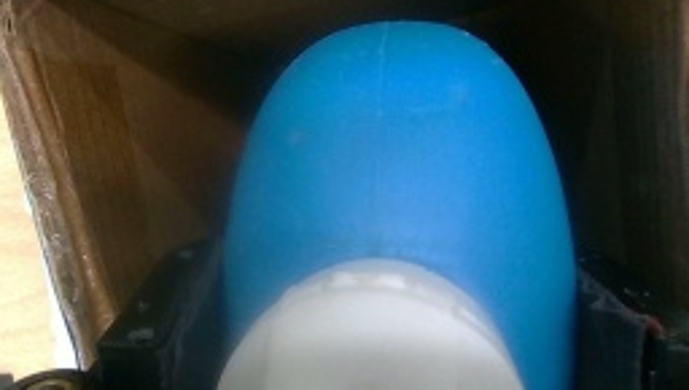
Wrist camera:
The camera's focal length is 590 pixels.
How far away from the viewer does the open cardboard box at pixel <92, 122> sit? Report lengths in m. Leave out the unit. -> 0.104
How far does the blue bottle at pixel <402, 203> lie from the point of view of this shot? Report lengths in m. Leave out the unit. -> 0.077
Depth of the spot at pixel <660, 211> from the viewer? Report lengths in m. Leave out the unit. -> 0.093
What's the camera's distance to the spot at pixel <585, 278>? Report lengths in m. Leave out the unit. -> 0.084
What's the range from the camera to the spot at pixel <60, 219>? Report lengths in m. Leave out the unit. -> 0.093
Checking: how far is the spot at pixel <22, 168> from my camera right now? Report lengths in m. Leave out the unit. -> 0.090
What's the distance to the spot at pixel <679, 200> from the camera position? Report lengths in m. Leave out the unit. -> 0.085
